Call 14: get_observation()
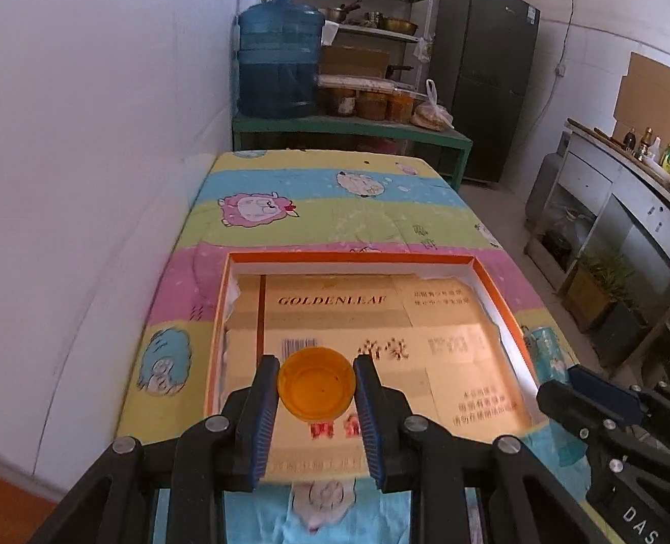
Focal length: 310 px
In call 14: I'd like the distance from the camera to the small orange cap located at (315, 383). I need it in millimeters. 115 millimeters.
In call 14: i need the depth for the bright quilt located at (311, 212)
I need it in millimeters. 468 millimeters.
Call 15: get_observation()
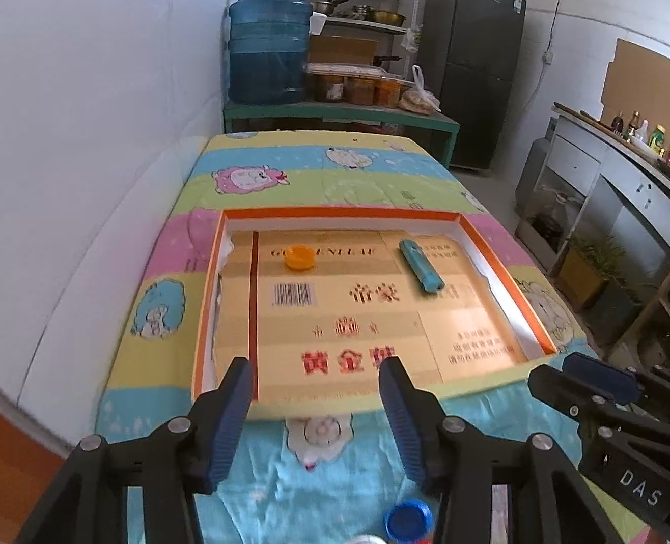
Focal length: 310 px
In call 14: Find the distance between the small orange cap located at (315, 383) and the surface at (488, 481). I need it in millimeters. 73 millimeters.
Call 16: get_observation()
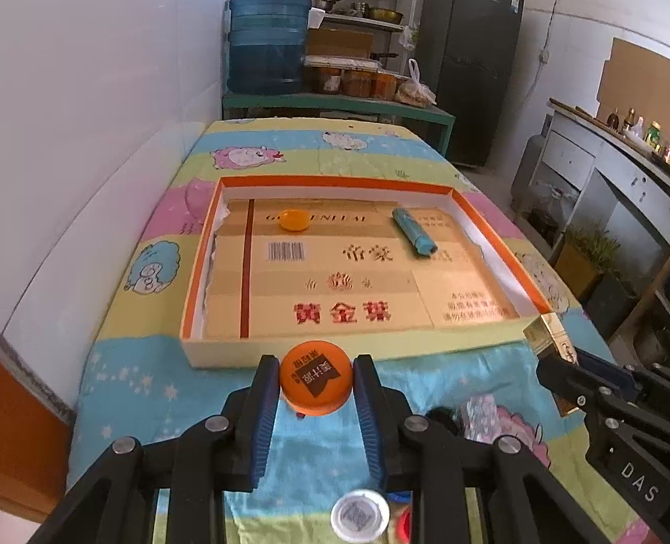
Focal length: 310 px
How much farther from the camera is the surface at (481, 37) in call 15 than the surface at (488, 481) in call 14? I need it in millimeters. 1356 millimeters.
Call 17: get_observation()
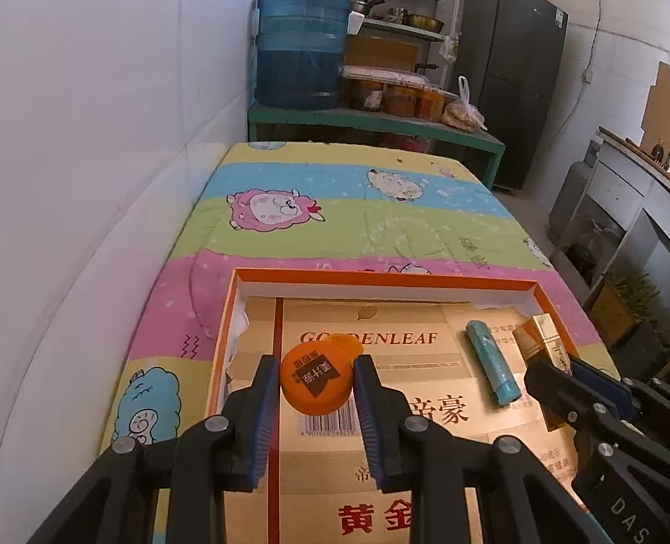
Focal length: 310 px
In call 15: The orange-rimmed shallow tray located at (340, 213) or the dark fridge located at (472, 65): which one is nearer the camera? The orange-rimmed shallow tray.
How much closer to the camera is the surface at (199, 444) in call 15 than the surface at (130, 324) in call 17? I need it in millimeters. 154 millimeters.
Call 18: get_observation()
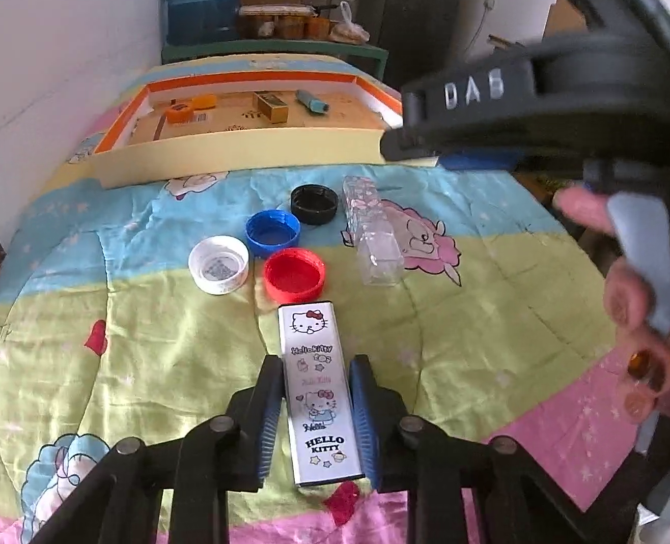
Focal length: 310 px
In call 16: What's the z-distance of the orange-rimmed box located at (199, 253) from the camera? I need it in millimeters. 229 millimeters.
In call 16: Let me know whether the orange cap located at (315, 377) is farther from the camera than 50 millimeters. Yes.
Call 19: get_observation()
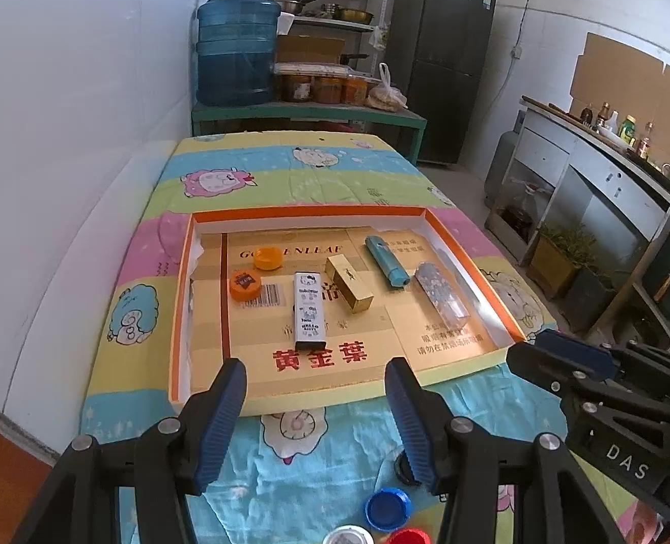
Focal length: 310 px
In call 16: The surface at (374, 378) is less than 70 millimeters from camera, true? No.
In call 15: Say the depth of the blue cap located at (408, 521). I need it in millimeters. 147 millimeters.
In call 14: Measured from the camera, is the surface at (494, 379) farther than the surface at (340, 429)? Yes.
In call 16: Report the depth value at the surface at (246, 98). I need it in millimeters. 853 millimeters.
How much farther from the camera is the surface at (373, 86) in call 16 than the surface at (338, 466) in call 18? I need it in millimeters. 876 millimeters.
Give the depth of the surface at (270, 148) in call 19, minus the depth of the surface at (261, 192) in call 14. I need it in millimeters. 88 millimeters.
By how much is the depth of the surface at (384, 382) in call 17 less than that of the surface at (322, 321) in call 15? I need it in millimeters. 52 millimeters.
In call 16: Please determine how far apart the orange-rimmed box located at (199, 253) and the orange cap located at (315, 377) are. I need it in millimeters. 160 millimeters.
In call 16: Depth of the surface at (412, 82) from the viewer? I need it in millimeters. 964 millimeters.
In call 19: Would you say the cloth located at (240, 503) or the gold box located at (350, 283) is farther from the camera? The gold box.
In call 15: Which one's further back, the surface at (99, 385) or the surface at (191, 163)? The surface at (191, 163).
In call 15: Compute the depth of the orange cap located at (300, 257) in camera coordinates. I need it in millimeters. 307 millimeters.
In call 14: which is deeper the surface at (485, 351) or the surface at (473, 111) The surface at (473, 111).
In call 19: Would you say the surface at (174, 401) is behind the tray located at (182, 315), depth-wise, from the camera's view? No.
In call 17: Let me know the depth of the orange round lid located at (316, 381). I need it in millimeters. 115 millimeters.
